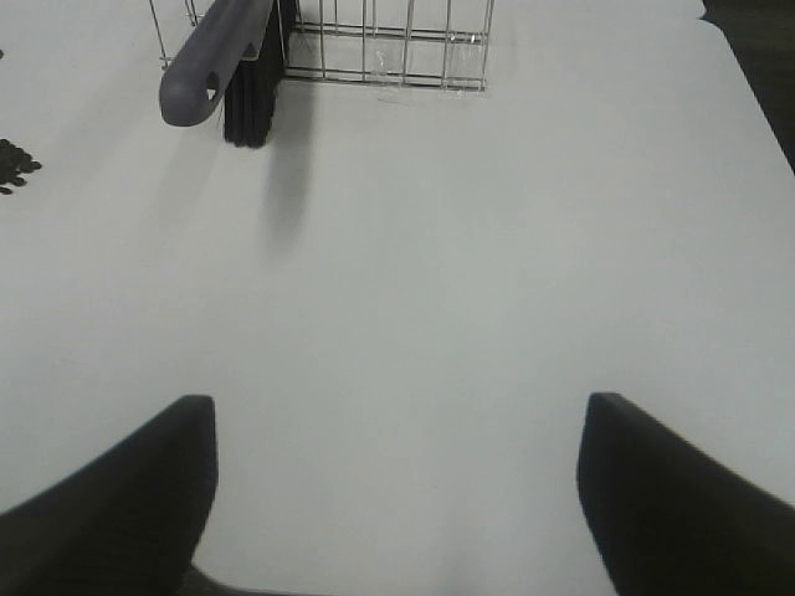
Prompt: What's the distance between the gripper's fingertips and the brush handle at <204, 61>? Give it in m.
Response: About 0.302 m from the brush handle at <204, 61>.

